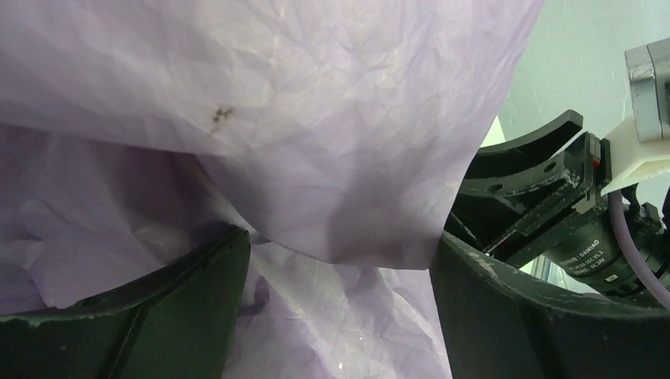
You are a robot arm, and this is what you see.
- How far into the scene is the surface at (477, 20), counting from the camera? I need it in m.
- Depth: 0.085 metres.
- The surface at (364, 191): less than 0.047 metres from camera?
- No
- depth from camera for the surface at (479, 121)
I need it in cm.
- I'd say 10.0 centimetres.
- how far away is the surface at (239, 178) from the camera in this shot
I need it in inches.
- Around 3.6 inches.
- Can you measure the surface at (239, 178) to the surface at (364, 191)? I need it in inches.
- Best guess: 1.5 inches.
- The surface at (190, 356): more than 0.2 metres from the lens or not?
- No
